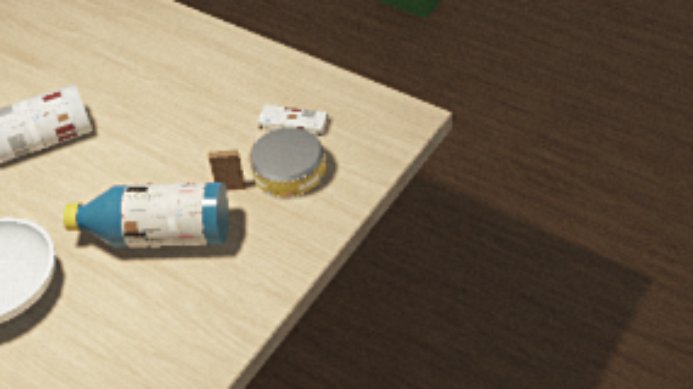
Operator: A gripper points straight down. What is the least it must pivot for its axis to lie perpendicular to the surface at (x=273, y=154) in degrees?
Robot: 0
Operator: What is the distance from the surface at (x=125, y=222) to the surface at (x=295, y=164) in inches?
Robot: 8
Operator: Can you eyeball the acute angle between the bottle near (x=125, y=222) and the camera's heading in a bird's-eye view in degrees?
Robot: 85
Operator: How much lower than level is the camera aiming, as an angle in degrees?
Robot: 49
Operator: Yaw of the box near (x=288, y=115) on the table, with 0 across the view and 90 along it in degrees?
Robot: 12
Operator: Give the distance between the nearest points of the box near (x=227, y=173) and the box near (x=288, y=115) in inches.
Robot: 3
